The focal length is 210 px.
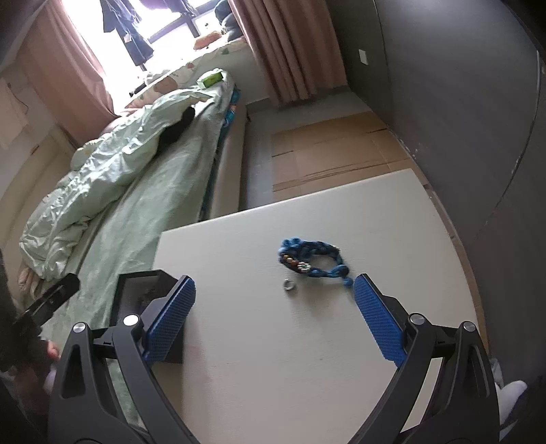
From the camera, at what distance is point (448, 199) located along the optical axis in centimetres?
58.0

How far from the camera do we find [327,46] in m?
1.046

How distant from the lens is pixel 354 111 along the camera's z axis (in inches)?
45.70

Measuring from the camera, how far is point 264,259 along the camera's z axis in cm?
26.1

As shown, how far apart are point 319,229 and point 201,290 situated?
0.178 metres

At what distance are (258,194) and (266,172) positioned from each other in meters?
0.150

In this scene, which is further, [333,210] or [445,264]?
[333,210]

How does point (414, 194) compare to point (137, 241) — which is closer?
point (414, 194)

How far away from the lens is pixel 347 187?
0.914 feet

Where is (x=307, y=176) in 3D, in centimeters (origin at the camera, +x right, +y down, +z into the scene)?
(16.0, -19.6, 95.9)

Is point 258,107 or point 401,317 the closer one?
point 401,317

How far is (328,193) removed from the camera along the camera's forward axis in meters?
0.286

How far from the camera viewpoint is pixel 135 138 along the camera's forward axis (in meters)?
0.645

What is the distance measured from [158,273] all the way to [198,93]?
0.701 m

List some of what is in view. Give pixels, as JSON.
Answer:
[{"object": "blue bracelet", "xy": [312, 261]}]

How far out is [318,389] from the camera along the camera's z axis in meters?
0.151

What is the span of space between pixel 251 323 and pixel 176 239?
0.205m

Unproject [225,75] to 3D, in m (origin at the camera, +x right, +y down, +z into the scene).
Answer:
(-0.301, -0.891, 1.068)
